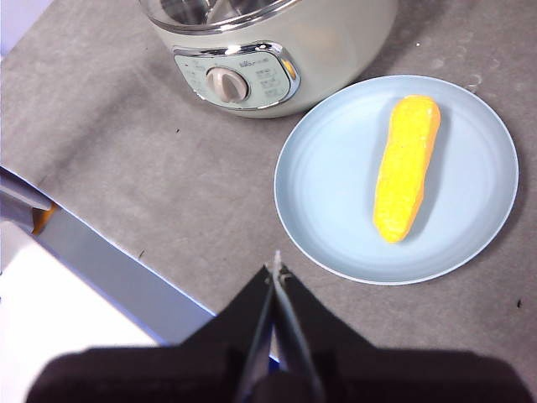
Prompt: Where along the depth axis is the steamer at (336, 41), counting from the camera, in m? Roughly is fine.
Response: 0.33m.

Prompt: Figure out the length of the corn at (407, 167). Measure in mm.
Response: 130mm.

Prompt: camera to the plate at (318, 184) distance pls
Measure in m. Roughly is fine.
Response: 0.37m.

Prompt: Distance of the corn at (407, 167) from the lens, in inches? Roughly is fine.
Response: 12in.

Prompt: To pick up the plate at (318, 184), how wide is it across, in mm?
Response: 199mm.

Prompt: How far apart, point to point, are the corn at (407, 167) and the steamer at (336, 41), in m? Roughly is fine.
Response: 0.13m.

